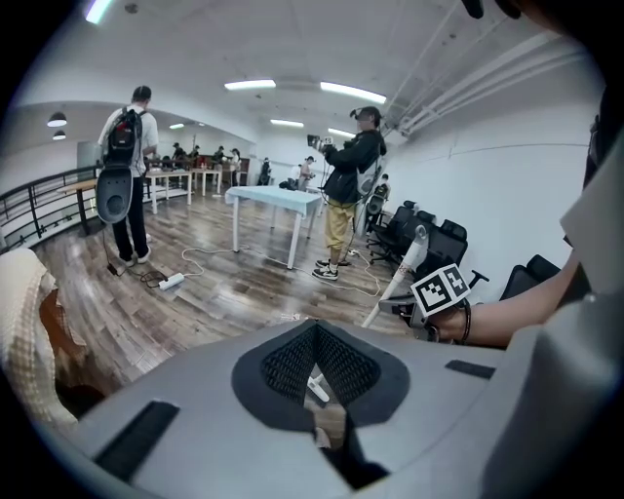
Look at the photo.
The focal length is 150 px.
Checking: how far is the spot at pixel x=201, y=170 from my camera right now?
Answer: 325.3 cm
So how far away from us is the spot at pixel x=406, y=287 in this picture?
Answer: 185.5 cm
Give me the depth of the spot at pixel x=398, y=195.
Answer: 357.3 cm
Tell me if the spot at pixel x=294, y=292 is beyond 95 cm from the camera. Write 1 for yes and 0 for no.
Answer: 1
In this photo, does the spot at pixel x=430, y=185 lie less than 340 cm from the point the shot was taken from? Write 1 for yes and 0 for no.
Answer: 1
